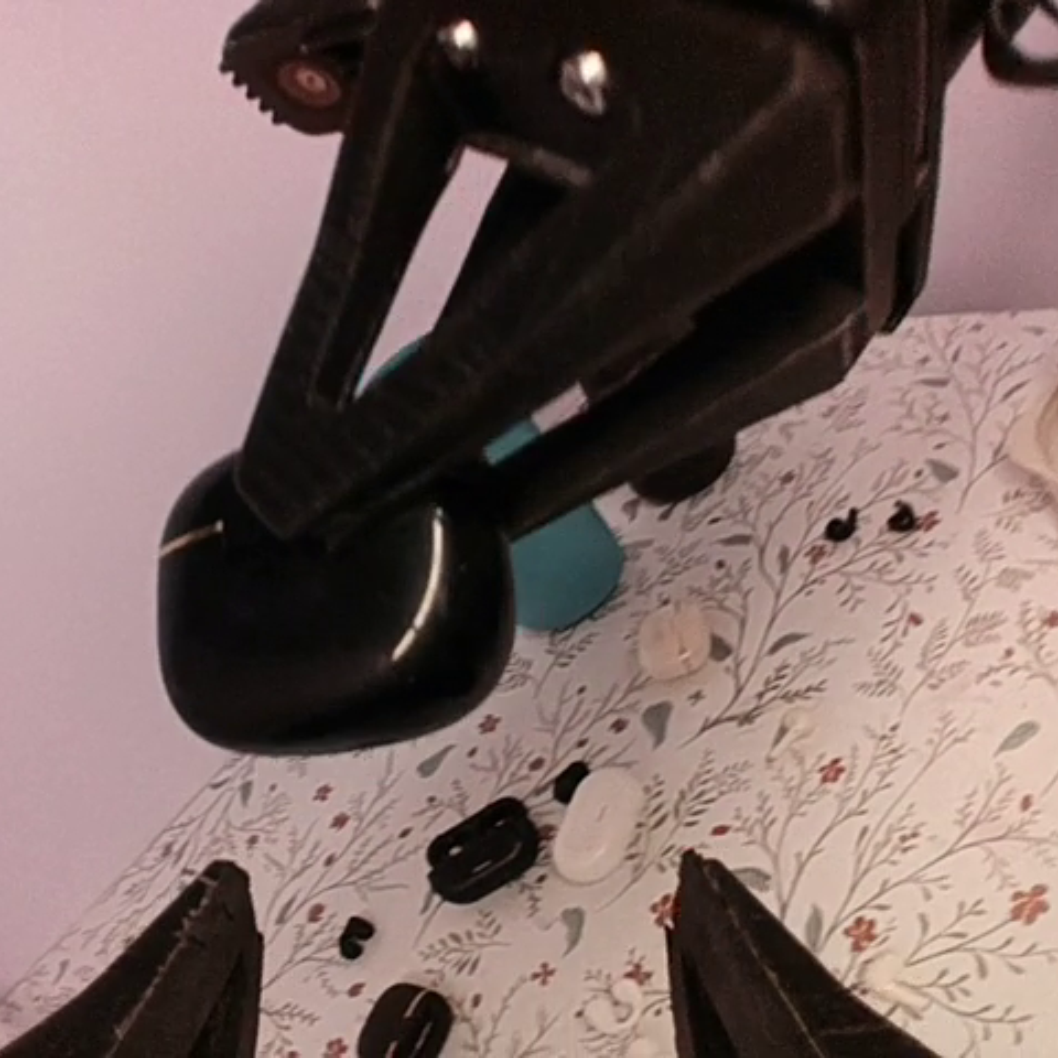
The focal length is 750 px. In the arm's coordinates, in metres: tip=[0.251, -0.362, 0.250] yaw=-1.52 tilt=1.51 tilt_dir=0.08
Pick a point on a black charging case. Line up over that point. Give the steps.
Black charging case: pixel (327, 629)
Spot straight below the gripper: below the image
Error right in the image ≈ 0.004 m
Error up in the image ≈ 0.014 m
Image right, in the arm's axes = (cos(yaw), sin(yaw)) = (cos(-1.52), sin(-1.52)) = (0.051, -0.999)
Image up, in the arm's axes = (-sin(yaw), cos(yaw)) = (0.999, 0.051)
Move = error right × image right + error up × image up = 0.004 × (0.051, -0.999) + 0.014 × (0.999, 0.051) = (0.014, -0.003) m
Goal = tip + move = (0.251, -0.362) + (0.014, -0.003) = (0.265, -0.365) m
Distance to move = √(0.014² + (-0.003)²) = 0.014 m
Lined up to begin with (within 0.02 m)? 0.014 < 0.02, so yes
